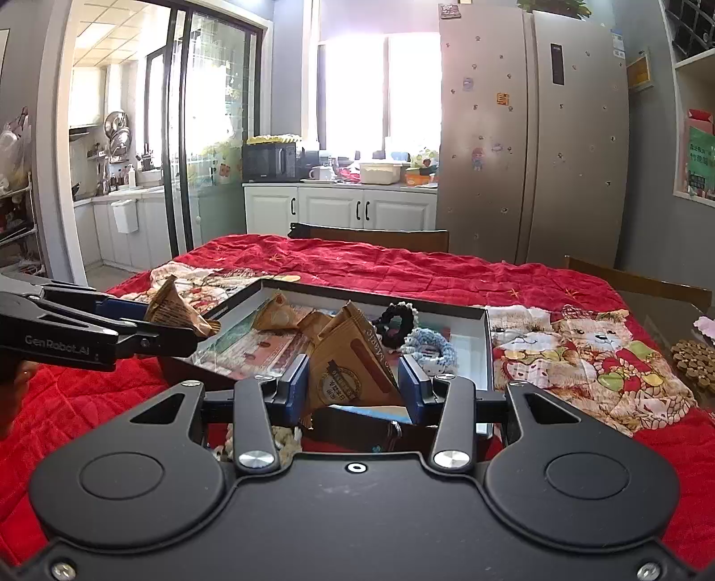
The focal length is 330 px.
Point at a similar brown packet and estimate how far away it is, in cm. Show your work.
Location: (352, 357)
Endpoints: (343, 307), (354, 405)
Size in the image = sqrt((354 - 343)^2 + (405 - 307)^2) = 99 px
True size: about 4.0 cm
Distance from the camera = focal length * true size / size in the image = 330 * 4.0 / 99 = 13.3 cm
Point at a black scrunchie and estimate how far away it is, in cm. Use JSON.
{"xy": [396, 321], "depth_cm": 41.0}
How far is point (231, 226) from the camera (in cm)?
233.7
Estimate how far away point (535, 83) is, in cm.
110.2
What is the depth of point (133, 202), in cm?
243.8
